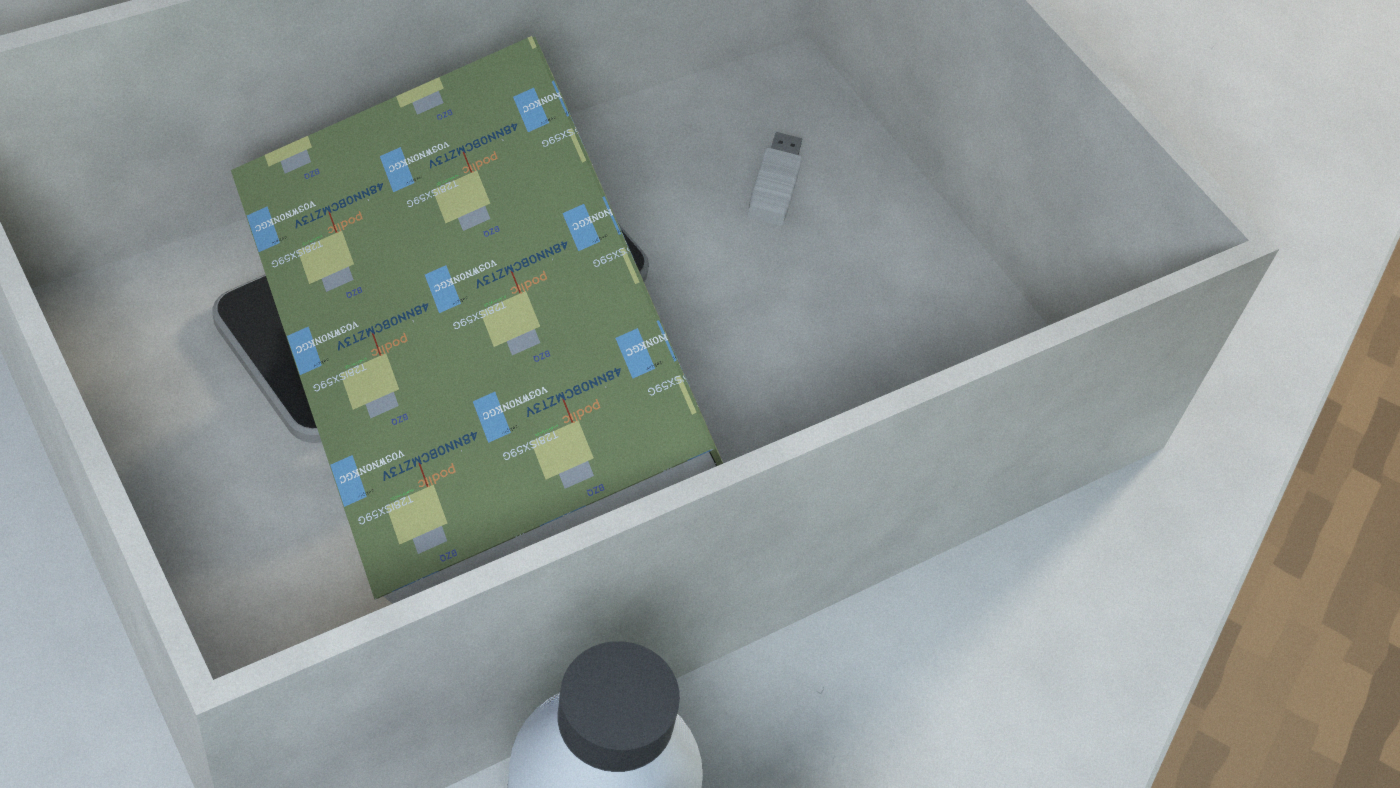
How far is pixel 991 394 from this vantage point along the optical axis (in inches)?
22.42

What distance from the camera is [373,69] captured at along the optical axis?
68.2cm

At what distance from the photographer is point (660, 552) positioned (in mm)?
530

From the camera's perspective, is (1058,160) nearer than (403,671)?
No

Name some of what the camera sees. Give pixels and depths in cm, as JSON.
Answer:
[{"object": "book", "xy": [468, 323], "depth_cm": 59.1}]

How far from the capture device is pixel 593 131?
2.492ft

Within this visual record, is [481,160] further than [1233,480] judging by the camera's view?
No

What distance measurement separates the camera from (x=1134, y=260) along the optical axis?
66.2 cm

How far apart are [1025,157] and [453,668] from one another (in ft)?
1.049

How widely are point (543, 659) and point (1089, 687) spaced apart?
20.7cm

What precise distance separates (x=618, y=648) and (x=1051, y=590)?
25.1 centimetres

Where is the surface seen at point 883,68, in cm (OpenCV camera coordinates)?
(7.9, -14.0, 76.5)

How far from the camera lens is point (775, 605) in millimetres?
611

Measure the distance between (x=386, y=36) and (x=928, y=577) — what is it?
286 mm

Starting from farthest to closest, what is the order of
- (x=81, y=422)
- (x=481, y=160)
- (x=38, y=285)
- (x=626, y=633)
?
(x=38, y=285) → (x=481, y=160) → (x=626, y=633) → (x=81, y=422)

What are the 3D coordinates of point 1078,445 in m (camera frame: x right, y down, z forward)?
(0.137, 0.019, 0.647)

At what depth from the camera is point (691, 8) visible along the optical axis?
2.470 feet

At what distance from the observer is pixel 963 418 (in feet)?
1.878
